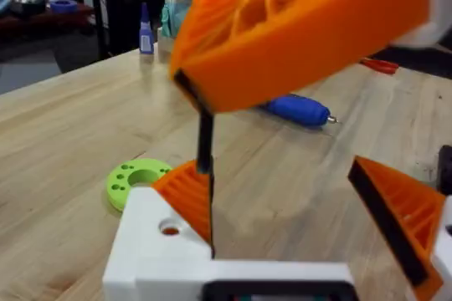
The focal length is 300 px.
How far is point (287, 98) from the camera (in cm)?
54.7
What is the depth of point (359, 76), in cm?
76.8
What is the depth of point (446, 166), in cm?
45.6
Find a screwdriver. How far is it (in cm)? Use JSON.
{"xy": [295, 108], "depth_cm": 53.6}
